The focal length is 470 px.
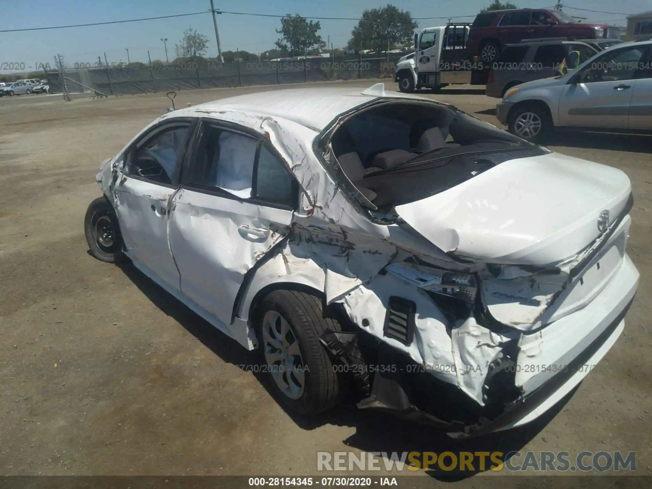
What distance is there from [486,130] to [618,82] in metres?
6.04

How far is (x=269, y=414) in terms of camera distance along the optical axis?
276 centimetres

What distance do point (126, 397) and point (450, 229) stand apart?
2288 mm

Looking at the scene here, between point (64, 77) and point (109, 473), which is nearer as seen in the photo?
point (109, 473)

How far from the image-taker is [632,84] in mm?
7688

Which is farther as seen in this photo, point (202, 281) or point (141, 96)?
point (141, 96)

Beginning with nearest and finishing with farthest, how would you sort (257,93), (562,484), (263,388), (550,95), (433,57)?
(562,484)
(263,388)
(257,93)
(550,95)
(433,57)

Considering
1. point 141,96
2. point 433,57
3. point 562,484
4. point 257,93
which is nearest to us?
point 562,484

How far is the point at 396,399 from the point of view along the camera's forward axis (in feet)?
7.11

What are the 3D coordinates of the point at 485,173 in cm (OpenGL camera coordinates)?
(85, 38, -250)

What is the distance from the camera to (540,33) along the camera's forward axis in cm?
1565

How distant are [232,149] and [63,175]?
723cm

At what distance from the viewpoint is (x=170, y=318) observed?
3.83 meters

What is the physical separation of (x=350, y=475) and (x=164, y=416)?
1177 mm

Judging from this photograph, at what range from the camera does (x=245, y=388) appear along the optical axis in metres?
2.98

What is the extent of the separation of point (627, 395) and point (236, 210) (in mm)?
2550

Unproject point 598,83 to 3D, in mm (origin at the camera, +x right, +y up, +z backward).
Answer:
(4690, 2771, -8055)

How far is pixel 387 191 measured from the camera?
100 inches

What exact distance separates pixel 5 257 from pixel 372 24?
62390 mm

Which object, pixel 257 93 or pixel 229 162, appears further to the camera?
pixel 257 93

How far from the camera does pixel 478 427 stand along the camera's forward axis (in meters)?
1.95

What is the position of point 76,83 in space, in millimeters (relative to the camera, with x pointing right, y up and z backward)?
(-16958, 10917, -31734)

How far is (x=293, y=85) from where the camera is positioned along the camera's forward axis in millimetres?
31906
